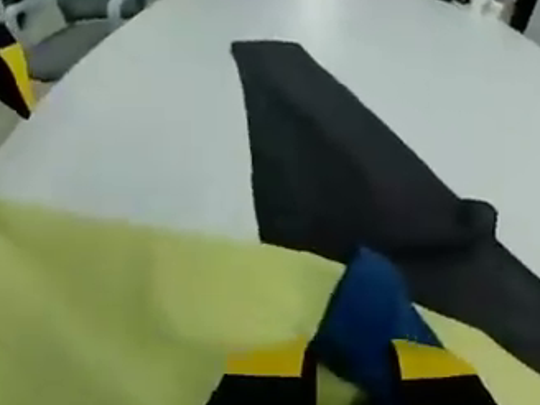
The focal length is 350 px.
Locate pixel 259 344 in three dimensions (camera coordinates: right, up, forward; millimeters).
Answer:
(-7, -60, 140)

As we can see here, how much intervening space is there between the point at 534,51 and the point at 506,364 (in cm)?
105.7

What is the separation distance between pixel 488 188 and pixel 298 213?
16.0 centimetres

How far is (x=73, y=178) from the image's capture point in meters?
0.206

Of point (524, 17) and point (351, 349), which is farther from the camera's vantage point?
point (524, 17)

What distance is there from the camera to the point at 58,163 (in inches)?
8.44

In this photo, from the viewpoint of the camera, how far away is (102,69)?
320 millimetres

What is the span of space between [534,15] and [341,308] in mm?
3338

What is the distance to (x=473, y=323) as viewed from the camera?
0.479ft

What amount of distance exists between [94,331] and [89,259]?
0.037 m

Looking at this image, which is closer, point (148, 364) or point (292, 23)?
point (148, 364)

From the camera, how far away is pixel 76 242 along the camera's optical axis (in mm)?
160

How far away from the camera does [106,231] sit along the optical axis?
0.166 metres

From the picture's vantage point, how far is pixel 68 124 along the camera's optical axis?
249 mm

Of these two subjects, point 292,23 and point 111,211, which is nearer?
point 111,211

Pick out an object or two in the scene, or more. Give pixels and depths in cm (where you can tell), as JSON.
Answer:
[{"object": "yellow garment", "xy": [65, 338]}, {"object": "dark grey cloth strip", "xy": [326, 173], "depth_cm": 22.7}, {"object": "blue fabric", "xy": [359, 313], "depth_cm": 14.2}]

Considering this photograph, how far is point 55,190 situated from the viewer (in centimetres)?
19.7

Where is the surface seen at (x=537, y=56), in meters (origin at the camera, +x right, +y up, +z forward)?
(0.729, 0.420, 0.704)
